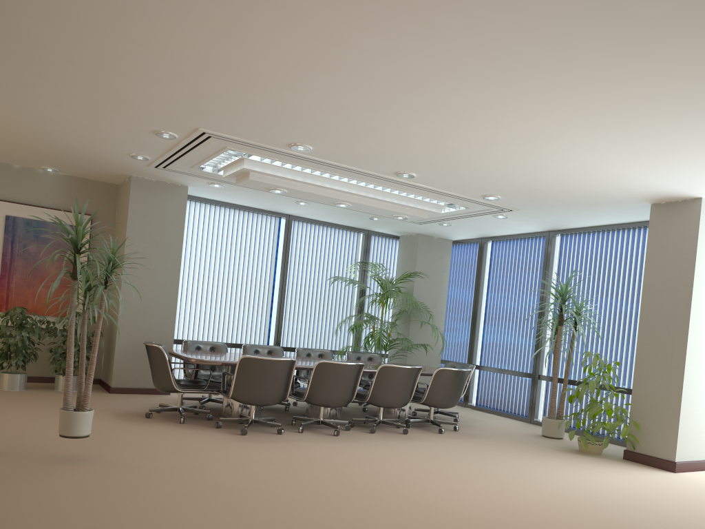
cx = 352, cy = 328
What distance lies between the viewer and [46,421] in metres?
6.14

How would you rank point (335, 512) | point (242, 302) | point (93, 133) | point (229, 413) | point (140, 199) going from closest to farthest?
point (335, 512), point (93, 133), point (229, 413), point (140, 199), point (242, 302)

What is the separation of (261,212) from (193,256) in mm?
1349

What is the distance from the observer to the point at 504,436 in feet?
26.4

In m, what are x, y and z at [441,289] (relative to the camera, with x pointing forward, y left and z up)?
(11.35, -1.67, 0.74)

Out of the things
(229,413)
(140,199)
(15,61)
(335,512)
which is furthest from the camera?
(140,199)

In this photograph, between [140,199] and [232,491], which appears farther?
[140,199]

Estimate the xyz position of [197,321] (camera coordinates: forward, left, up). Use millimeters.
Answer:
(9781, 2490, 125)

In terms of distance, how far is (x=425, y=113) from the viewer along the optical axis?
16.2 ft

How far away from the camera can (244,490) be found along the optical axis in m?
4.44

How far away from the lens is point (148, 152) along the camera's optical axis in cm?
707

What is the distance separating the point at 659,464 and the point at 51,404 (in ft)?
23.0

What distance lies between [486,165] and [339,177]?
2.01 metres

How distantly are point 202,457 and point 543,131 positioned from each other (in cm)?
402

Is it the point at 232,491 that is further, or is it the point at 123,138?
the point at 123,138

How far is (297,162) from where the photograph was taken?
22.5 feet

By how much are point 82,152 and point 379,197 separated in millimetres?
3696

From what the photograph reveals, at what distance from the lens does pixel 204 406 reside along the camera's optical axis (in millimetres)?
7720

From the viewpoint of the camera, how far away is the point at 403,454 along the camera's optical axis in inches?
245

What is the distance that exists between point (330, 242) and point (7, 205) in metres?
5.07

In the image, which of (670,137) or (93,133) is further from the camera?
(93,133)

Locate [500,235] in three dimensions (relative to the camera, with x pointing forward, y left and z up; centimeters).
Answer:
(1037, -252, 160)

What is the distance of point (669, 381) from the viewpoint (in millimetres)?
6819
